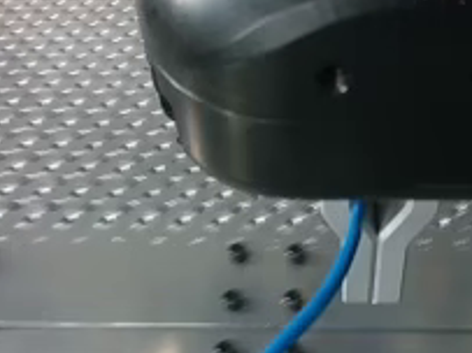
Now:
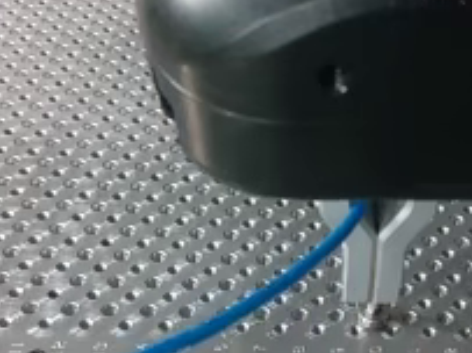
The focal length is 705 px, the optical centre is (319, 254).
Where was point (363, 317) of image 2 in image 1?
out of view
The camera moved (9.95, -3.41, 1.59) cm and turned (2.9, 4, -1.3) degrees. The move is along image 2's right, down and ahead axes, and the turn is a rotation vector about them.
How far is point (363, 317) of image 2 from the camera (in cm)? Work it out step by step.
Match in image 1: out of view, so can't triangulate
Depth ≈ 37.8 cm
